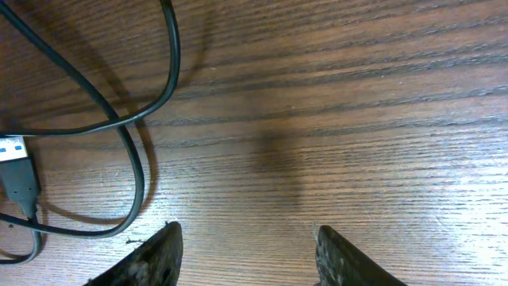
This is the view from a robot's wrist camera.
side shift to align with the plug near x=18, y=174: Left: 5.2 in.
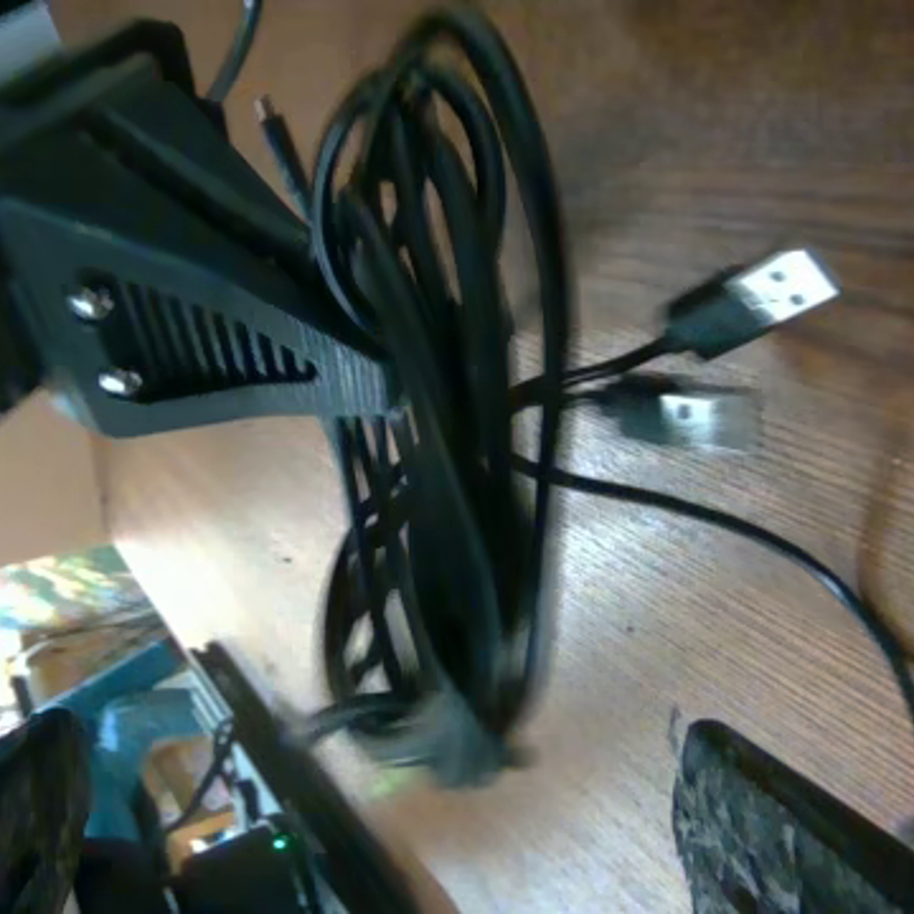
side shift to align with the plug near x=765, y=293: Right: 3.3 in.
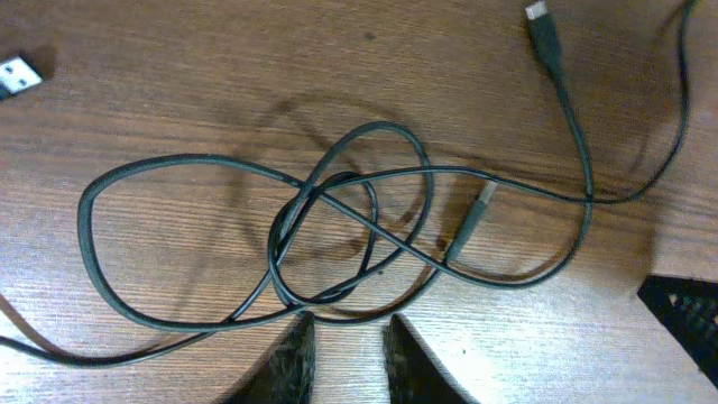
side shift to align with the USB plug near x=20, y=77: Left: 5.6 in.
